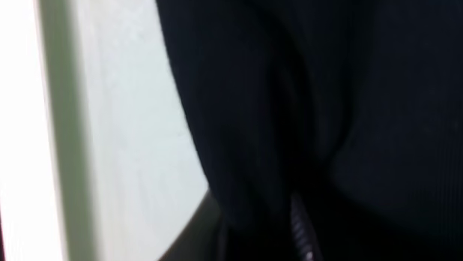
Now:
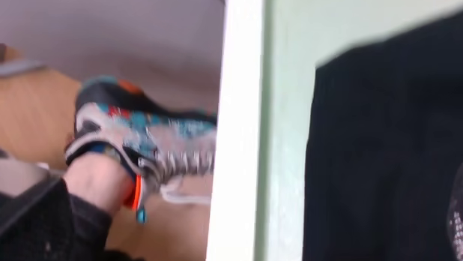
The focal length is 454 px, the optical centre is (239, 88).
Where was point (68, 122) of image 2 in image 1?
out of view
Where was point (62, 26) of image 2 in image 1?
out of view
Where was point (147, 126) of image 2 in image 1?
out of view
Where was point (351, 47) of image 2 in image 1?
out of view
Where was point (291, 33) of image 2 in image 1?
out of view
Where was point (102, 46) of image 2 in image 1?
out of view
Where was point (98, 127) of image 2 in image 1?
out of view
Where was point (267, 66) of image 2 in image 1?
out of view
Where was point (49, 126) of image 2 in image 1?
out of view
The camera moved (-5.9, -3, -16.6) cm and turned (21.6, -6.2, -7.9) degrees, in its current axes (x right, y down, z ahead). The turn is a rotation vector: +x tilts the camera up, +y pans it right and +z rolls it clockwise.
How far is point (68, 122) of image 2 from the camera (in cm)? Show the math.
In image 1: out of view, so can't triangulate
Depth by eye ≈ 136.5 cm
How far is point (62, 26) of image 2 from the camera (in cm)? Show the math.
In image 1: out of view, so can't triangulate
Depth by eye ≈ 60.4 cm
